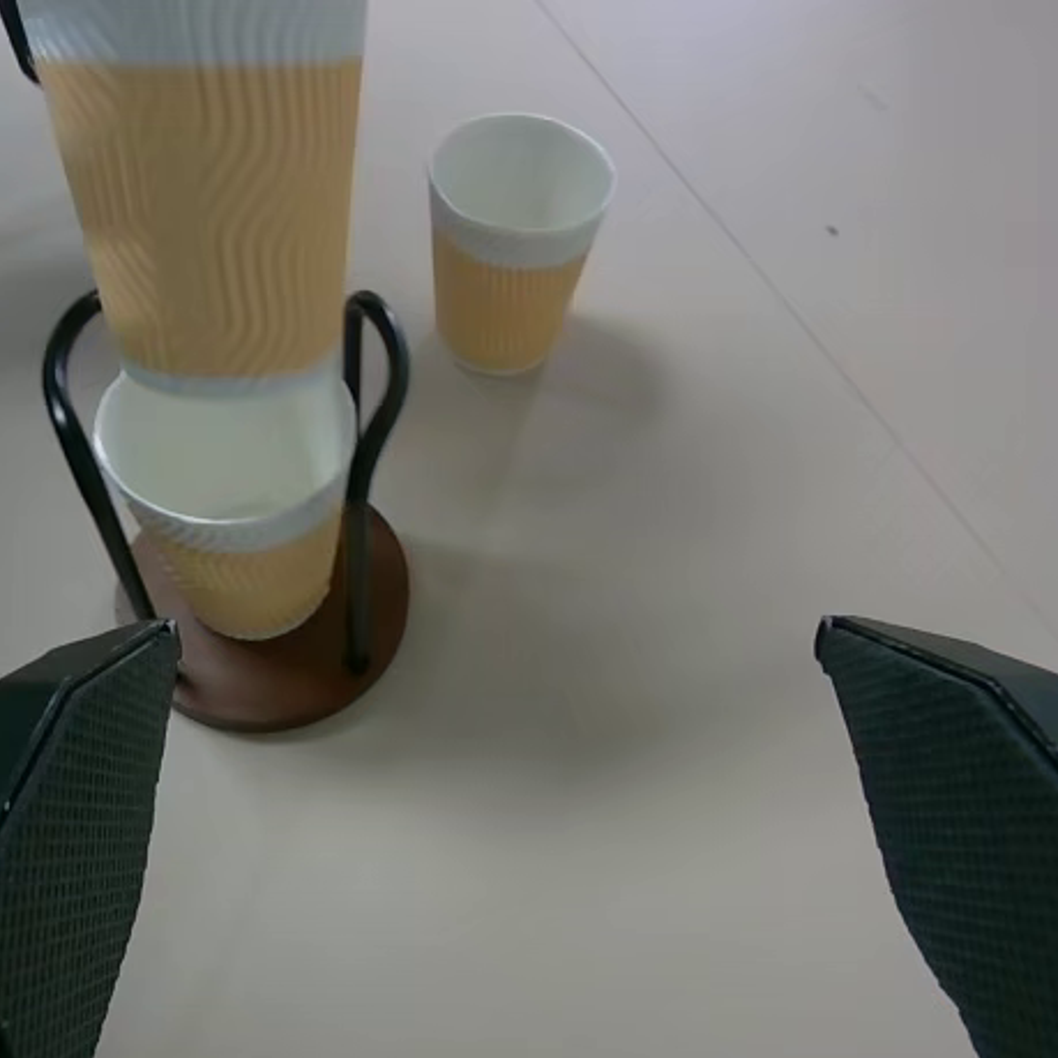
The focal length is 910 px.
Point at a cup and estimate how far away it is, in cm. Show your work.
Pixel: (519, 183)
Edges: (454, 358), (544, 119)
Size in the image = √((544 − 454)² + (358 − 119)²) = 255 px
True size ≈ 10.0 cm
Depth = focal length × true size / size in the image = 910 × 10.0 / 255 = 35.7 cm
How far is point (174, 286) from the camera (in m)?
0.19
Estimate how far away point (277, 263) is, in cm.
18.8
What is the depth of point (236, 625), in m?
0.30
